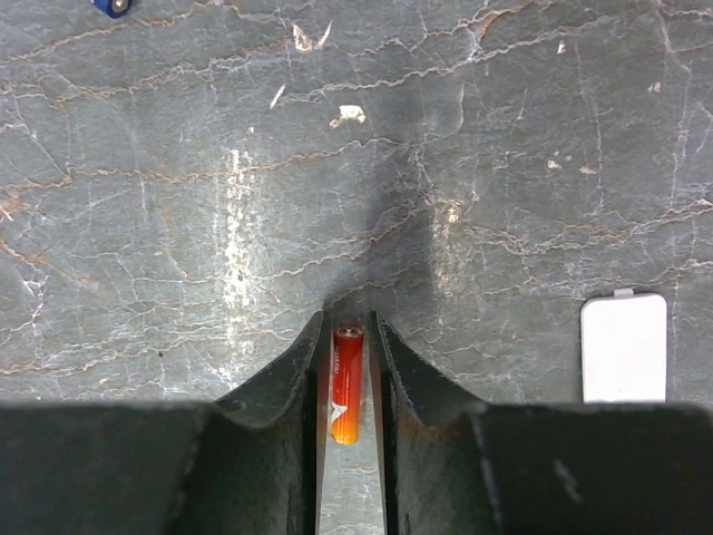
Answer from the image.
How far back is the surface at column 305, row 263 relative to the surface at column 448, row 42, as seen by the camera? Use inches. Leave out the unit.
0.9

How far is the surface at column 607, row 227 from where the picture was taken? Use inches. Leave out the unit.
5.5

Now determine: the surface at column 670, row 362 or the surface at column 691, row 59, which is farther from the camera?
surface at column 670, row 362

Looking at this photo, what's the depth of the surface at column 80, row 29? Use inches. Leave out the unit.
5.1

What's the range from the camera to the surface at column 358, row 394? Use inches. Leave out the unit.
6.1

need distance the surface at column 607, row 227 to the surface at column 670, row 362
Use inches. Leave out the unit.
2.2

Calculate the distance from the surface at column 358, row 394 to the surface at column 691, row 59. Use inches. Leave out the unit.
5.7

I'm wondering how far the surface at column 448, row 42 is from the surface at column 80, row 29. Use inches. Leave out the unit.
4.3

